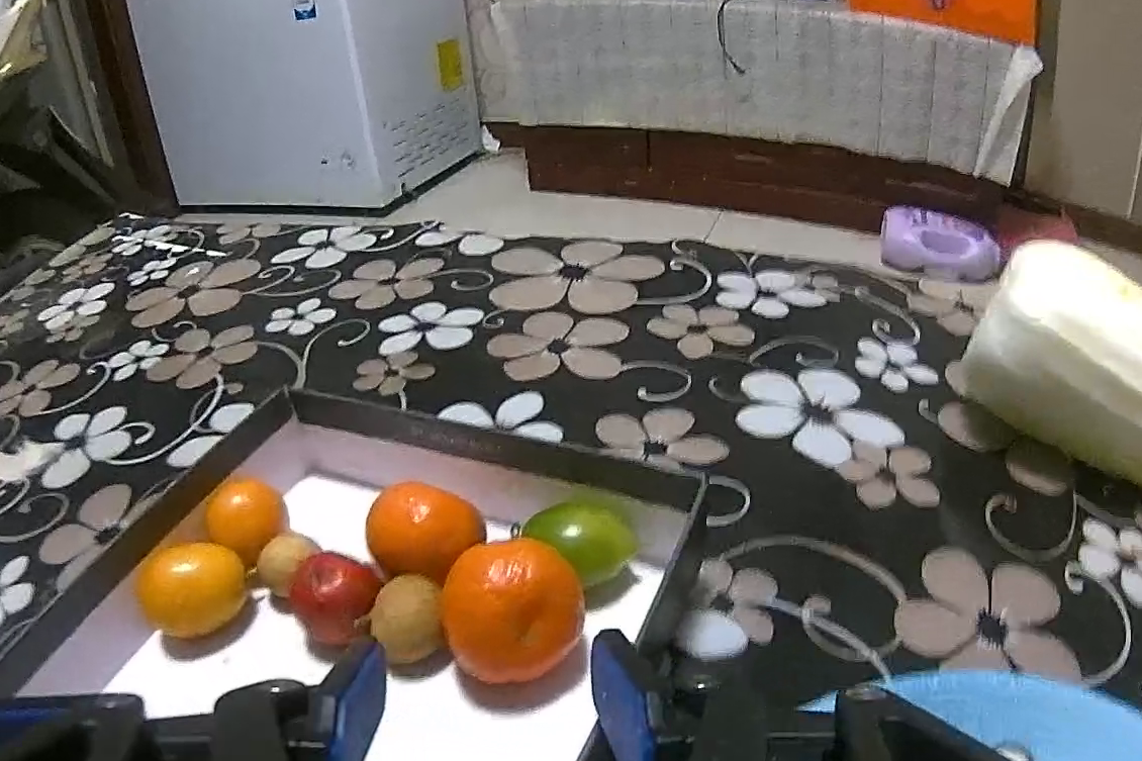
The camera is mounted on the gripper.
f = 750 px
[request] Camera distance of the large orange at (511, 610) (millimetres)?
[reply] 204
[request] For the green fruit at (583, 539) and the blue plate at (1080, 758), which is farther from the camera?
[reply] green fruit
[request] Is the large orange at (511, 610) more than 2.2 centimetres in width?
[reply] Yes
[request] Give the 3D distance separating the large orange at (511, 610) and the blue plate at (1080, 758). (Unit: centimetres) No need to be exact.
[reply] 17
